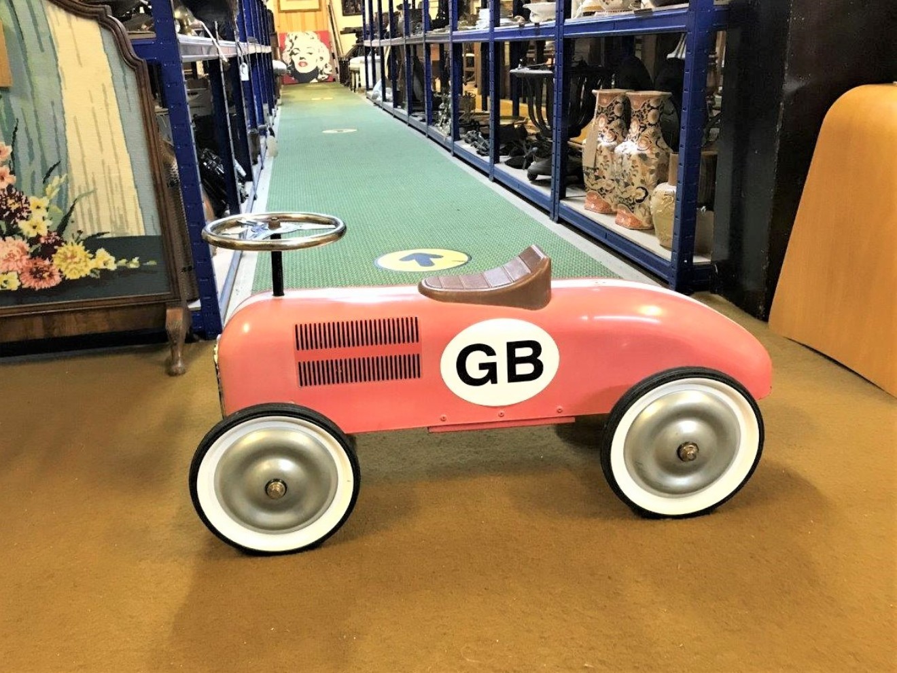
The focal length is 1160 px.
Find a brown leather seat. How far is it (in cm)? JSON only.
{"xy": [498, 283], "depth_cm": 159.0}
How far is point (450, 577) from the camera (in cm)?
147.6
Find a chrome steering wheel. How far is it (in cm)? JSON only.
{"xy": [272, 230], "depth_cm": 156.7}
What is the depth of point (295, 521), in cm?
152.0
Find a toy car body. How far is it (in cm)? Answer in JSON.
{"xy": [473, 387], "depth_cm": 158.0}
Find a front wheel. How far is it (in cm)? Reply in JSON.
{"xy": [274, 479], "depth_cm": 149.4}
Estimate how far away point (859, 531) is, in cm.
153.3
